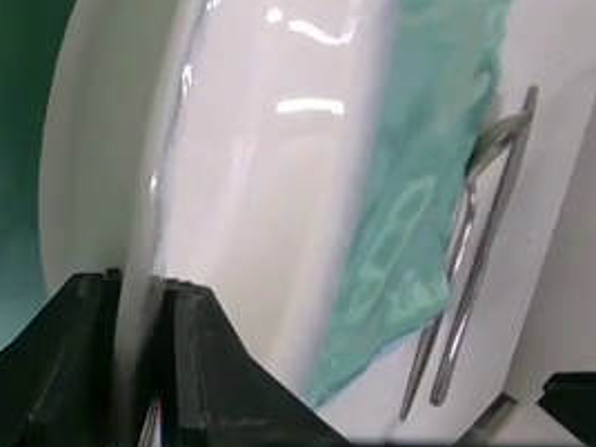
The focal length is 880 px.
The range offset of the spot at pixel (316, 123) beyond the spot at pixel (203, 96) is 3.7 cm.
The range offset of the plate near (294, 85) beyond the spot at pixel (150, 232) is 13.0 cm.
The range offset of the spot at pixel (554, 319) beyond the spot at pixel (223, 428) is 73.5 cm.
The range offset of the spot at pixel (399, 290) beyond the spot at pixel (301, 236) is 18.3 cm.
